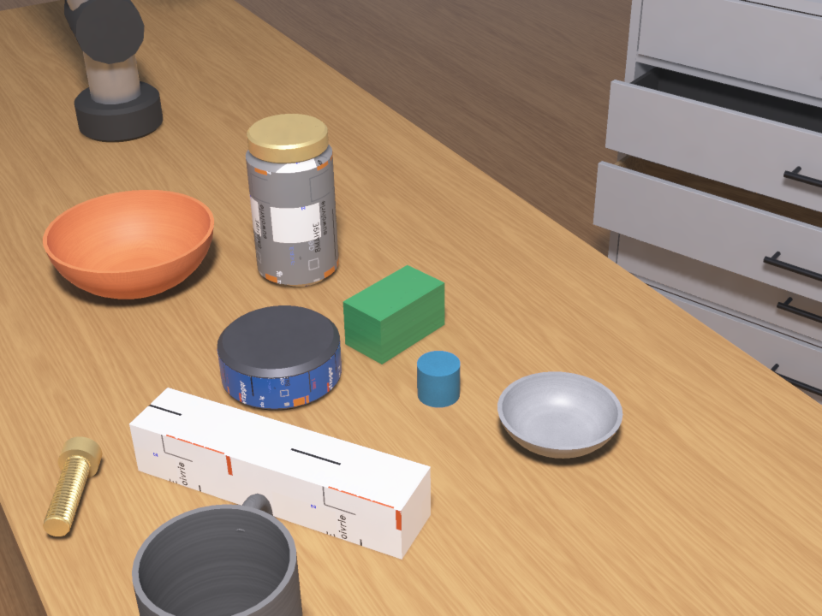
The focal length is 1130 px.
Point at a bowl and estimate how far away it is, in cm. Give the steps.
Position in the image: (559, 413)
Opposite edges: (498, 414), (622, 414)
Size in the image = 622 - 498 = 124 px
True size ≈ 7.9 cm
Depth = focal length * true size / size in the image = 1130 * 7.9 / 124 = 72.0 cm
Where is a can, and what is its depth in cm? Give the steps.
Position in the image: (279, 358)
Opposite edges: (219, 363), (340, 351)
Size in the image = sqrt((340 - 219)^2 + (363 - 351)^2) = 122 px
True size ≈ 8.2 cm
Depth = focal length * true size / size in the image = 1130 * 8.2 / 122 = 76.0 cm
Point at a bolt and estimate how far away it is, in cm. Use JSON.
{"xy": [71, 482], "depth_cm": 68.6}
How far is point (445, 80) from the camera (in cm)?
340.8
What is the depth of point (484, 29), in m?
3.772
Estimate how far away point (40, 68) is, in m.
1.302
